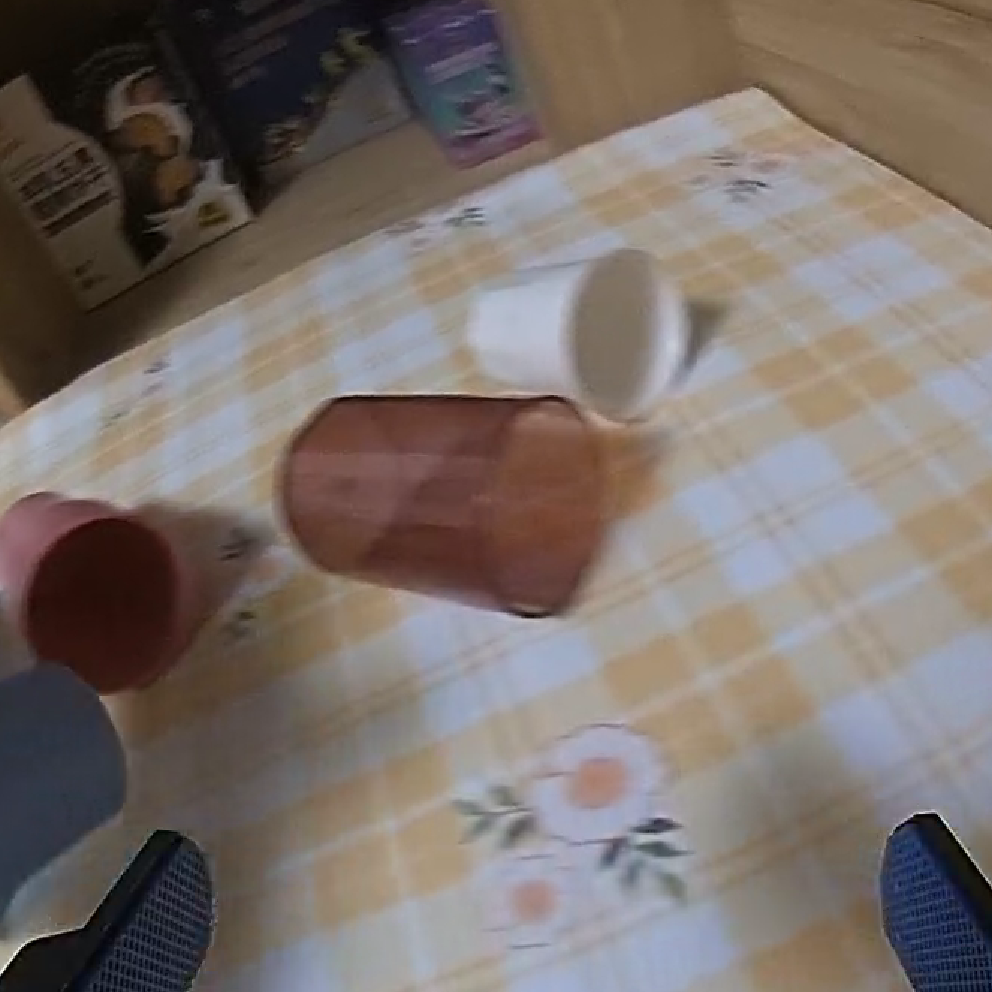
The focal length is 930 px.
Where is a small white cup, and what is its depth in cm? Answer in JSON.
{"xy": [599, 332], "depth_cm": 32.8}
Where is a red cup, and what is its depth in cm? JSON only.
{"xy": [92, 582], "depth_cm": 36.5}
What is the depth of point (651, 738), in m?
0.26
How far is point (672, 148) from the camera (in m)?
0.50
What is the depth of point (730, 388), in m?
0.35
